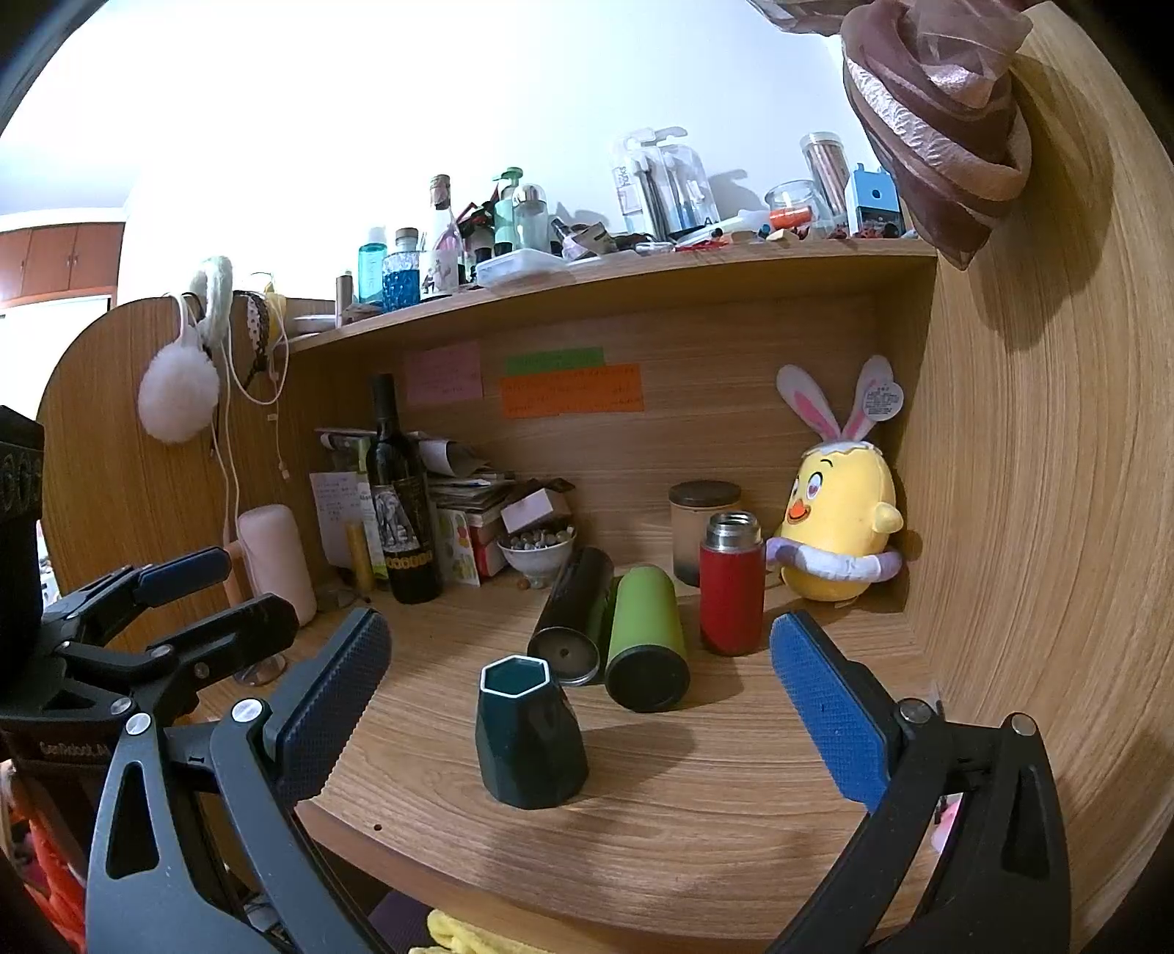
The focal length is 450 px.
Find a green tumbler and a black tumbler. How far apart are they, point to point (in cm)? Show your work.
Green tumbler: pixel (646, 677), depth ≈ 32.0 cm
Black tumbler: pixel (572, 630), depth ≈ 36.6 cm
Offset across the image ≈ 6.1 cm
Depth offset = 36.6 − 32.0 = 4.6 cm
Total distance = √(offset across the image² + depth offset²) = √(6.1² + 4.6²) = 7.6 cm
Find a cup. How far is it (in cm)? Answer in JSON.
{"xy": [532, 753], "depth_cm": 23.4}
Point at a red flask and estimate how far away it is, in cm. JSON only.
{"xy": [731, 551], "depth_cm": 36.5}
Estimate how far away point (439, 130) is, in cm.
59.0
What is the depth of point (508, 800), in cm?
24.1
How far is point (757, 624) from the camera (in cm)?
38.3
